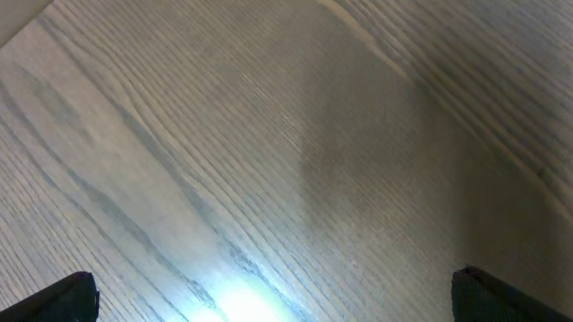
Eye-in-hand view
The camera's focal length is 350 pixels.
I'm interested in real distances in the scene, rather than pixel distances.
[request] distance between point 110,157 and point 251,228? A rough figure will do. Tell me briefly.
[reply] It comes to 14 centimetres.
[request] I'd like the distance from the camera to point 285,135. A rough figure will do. Tell me briefly.
[reply] It's roughly 28 centimetres from the lens.
[request] So is point 110,157 further from the camera than 20 centimetres, would you say?
[reply] yes
[request] Quick check: how far is point 285,135 from point 496,192? A rough figure will do. Tell me briefly.
[reply] Approximately 17 centimetres.
[request] What distance is point 496,192 from the camera at? A rough figure will do. Tell me briefly.
[reply] Around 26 centimetres.
[request] How far back from the lens is point 474,226? A rough figure will do. Tell me briefly.
[reply] I'd say 26 centimetres.
